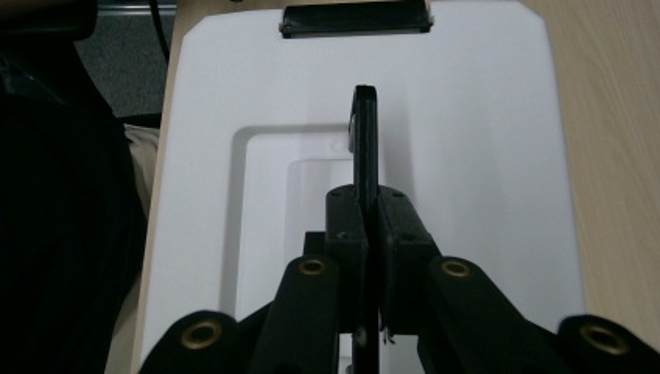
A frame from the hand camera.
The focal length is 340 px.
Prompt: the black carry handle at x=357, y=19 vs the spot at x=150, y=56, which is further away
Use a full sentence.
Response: Seen from the camera, of the black carry handle at x=357, y=19 and the spot at x=150, y=56 the further one is the spot at x=150, y=56.

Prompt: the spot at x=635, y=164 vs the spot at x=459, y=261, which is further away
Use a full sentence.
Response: Seen from the camera, of the spot at x=635, y=164 and the spot at x=459, y=261 the further one is the spot at x=635, y=164.

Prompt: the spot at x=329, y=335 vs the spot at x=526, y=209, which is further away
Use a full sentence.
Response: Seen from the camera, of the spot at x=329, y=335 and the spot at x=526, y=209 the further one is the spot at x=526, y=209.

